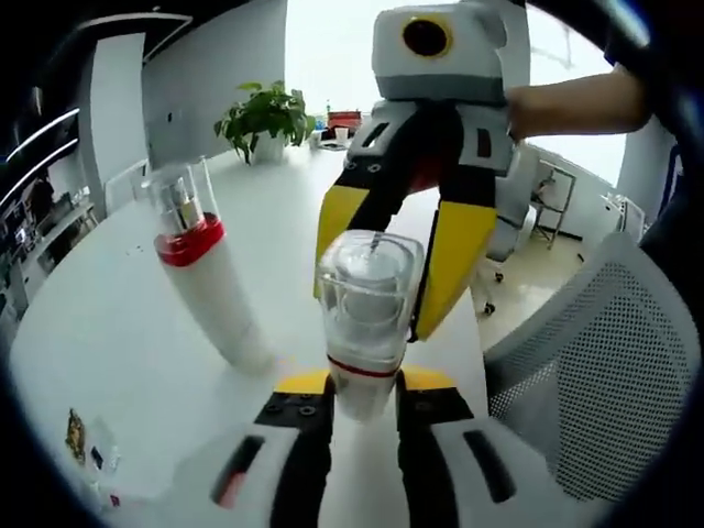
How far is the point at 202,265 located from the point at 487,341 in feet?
4.245

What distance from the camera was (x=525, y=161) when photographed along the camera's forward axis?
0.994 m

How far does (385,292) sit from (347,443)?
135 millimetres

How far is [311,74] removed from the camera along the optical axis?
1.703m

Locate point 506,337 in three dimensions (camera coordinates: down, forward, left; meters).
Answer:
(0.070, 0.176, -0.141)

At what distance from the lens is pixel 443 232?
78mm

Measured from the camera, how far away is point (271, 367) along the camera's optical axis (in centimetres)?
17.4

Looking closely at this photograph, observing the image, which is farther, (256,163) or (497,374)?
(256,163)

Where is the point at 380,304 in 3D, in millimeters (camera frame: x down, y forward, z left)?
(12, 66, -7)

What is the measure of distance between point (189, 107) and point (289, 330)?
3253mm

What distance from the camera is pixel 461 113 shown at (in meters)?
0.100

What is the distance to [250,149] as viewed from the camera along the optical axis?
0.716m

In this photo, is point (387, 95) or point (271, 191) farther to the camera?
point (271, 191)

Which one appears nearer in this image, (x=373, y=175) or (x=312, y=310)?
(x=373, y=175)

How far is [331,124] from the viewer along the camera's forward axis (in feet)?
4.190

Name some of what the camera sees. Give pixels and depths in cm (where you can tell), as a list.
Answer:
- potted plant [266,116]: 64.0 cm
- grey mesh office chair [594,364]
- clear cap [364,320]
- white tabletop [131,320]

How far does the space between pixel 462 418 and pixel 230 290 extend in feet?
0.445

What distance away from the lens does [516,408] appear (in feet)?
0.442
